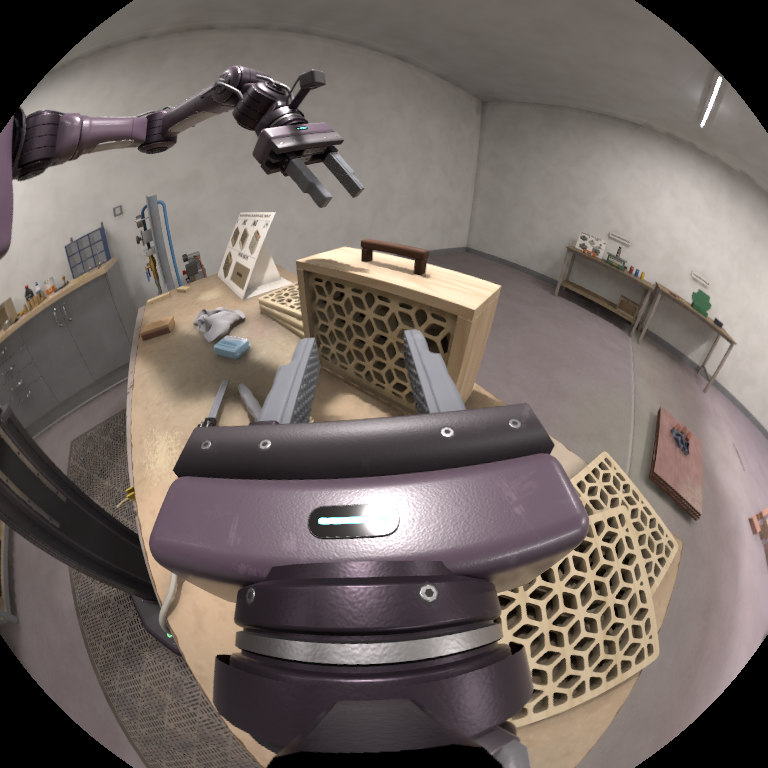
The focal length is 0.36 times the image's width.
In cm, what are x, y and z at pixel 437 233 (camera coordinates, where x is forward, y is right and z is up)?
(390.0, 85.2, 239.8)

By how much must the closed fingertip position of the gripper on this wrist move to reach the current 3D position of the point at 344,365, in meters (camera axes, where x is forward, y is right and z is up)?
(0.330, -0.057, 0.012)

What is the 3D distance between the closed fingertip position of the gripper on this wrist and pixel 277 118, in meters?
0.340

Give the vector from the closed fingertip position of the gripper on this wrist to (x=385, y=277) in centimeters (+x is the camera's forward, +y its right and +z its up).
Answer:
(18.1, 1.6, 11.8)

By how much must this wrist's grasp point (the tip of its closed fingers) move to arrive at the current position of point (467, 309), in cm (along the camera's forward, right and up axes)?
(12.3, 10.5, 6.0)

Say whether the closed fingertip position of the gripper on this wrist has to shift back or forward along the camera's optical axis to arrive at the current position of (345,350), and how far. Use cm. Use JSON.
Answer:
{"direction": "forward", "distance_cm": 30.6}

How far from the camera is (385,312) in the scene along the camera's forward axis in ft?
1.275

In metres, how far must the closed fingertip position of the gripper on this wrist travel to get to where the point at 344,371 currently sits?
0.345

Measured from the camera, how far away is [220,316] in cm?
62.1

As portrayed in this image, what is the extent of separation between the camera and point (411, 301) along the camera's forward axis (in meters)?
0.336

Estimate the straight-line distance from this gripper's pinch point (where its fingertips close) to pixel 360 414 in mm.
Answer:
293

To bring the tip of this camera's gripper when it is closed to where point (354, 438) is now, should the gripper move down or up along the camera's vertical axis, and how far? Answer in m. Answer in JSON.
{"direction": "down", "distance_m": 0.036}

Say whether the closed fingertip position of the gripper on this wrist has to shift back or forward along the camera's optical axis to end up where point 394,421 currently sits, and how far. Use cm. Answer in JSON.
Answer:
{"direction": "back", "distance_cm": 8.5}

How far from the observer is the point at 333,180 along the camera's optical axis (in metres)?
2.394

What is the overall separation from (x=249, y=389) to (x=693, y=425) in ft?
10.759

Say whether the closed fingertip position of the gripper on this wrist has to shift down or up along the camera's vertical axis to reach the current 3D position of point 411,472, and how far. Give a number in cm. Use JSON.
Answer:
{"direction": "down", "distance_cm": 4.3}

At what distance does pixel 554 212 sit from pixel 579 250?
33.93 inches

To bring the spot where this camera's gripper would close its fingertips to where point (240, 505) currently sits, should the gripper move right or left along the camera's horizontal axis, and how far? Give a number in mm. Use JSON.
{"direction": "left", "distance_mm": 20}

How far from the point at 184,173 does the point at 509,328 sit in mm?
3228

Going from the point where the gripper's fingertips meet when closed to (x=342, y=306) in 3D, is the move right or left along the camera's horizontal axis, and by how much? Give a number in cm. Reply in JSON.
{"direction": "left", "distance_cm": 5.1}
